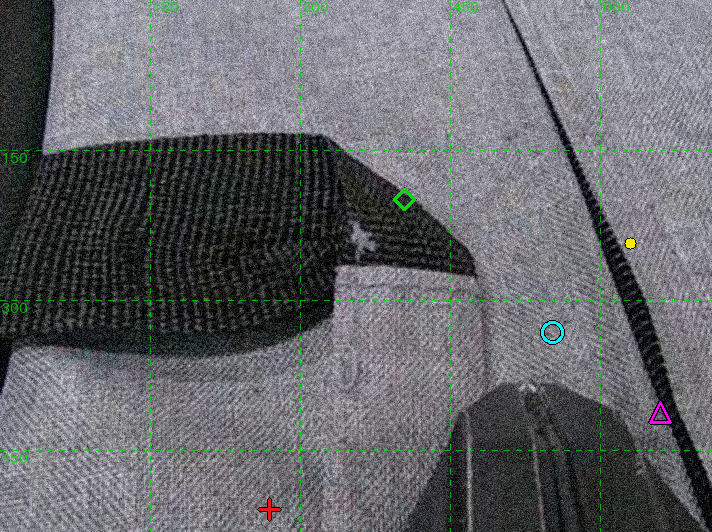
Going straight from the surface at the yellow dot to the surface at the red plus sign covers 2 inches.
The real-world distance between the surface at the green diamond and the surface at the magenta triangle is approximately 2 inches.
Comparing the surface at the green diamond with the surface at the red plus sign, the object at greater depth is the surface at the green diamond.
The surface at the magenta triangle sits 4 inches from the camera.
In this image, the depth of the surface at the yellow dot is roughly 4 inches.
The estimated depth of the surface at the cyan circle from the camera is 4 inches.
